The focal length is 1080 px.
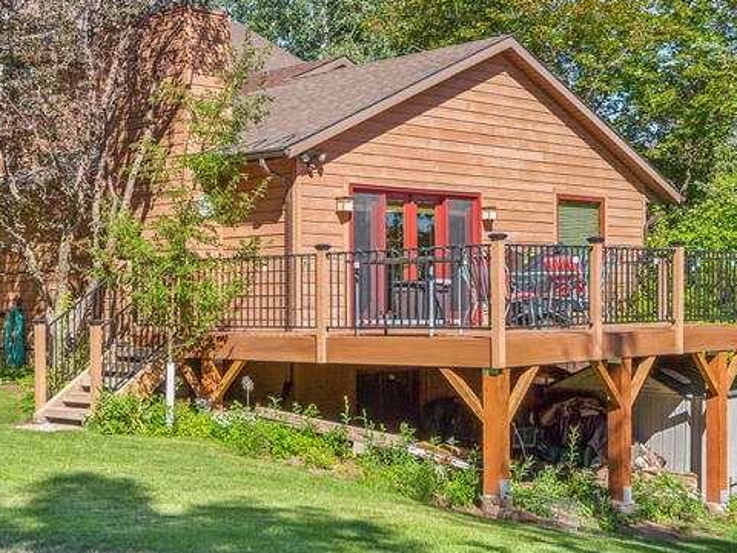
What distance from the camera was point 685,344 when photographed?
47.8 ft

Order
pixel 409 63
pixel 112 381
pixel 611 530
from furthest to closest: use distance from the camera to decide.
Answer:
pixel 409 63, pixel 112 381, pixel 611 530

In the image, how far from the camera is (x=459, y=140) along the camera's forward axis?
18.1 meters

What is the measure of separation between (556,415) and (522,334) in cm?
473

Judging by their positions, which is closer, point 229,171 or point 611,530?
point 611,530

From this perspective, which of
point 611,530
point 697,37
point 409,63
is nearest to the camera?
point 611,530

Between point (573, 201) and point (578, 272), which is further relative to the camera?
point (573, 201)

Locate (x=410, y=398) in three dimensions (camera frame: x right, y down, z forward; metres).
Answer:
(0.63, 1.91, 17.39)

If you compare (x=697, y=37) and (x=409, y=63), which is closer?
(x=409, y=63)

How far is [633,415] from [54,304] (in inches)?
364

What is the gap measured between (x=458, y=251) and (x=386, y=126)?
5190mm

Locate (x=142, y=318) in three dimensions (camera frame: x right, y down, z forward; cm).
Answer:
(-327, 61, 1542)

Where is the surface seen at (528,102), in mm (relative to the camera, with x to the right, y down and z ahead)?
(2770, -3060, 19337)

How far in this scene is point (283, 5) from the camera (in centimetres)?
4564

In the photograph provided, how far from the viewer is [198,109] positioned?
1516 centimetres

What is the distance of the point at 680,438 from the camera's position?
16.1m

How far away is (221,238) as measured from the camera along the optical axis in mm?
16866

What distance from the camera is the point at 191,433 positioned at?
14.3m

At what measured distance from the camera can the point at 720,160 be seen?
29099 millimetres

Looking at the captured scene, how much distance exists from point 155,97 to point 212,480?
7.36 metres

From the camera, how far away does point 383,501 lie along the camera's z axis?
36.8 ft

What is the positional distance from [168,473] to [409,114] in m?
8.17

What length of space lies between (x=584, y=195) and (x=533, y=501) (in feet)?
30.1
